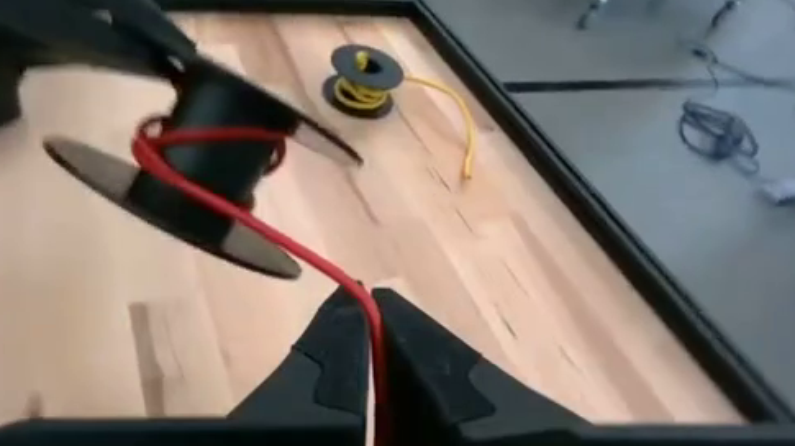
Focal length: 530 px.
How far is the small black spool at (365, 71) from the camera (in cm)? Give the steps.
Actual size: about 6.7 cm
Opposite edges: (351, 116), (374, 47)
Apparent size = sqrt((374 - 351)^2 + (116 - 47)^2) = 73 px
Distance = focal length * actual size / apparent size = 530 * 6.7 / 73 = 48.6 cm
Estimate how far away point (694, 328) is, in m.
0.370
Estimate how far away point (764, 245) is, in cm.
178.9
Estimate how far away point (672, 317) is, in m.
0.381
